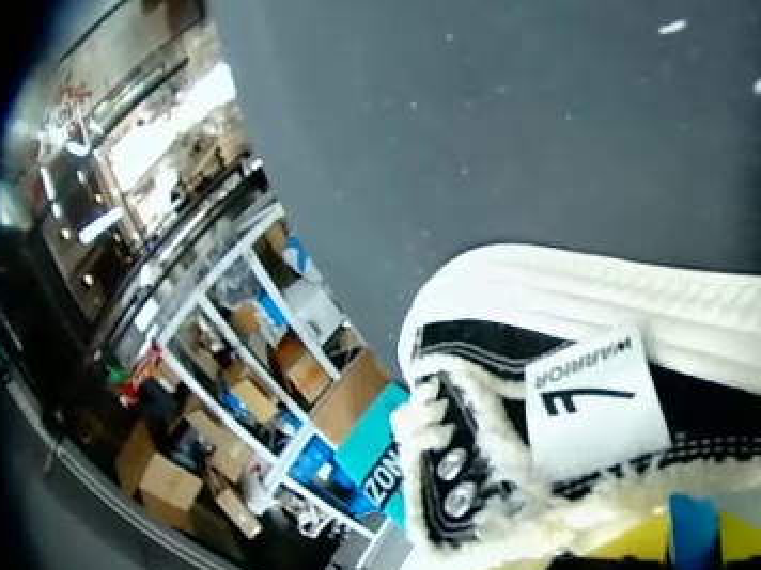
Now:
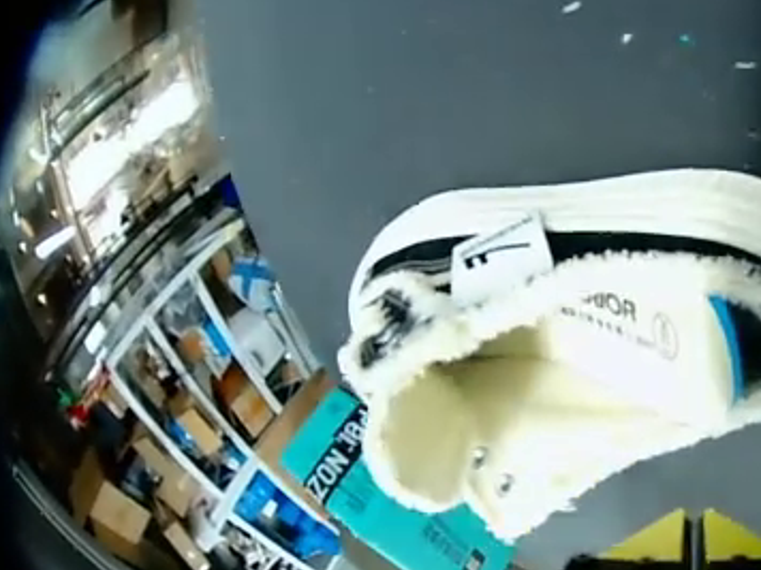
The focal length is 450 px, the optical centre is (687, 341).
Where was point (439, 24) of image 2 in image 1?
[474, 37]
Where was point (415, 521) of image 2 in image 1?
hidden
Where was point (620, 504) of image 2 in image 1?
hidden
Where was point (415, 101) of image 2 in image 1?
[455, 133]
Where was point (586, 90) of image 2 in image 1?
[696, 149]
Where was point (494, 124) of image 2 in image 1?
[563, 175]
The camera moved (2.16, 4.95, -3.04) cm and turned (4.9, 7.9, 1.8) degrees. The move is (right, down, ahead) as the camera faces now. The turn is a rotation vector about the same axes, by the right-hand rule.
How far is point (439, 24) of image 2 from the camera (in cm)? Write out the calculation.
Same point in image 1: (474, 37)
Lens distortion: too large to triangulate
Depth by eye ≈ 12.7 cm
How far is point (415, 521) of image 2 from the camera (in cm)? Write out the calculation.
Same point in image 1: hidden, so can't triangulate
Depth by eye ≈ 43.0 cm
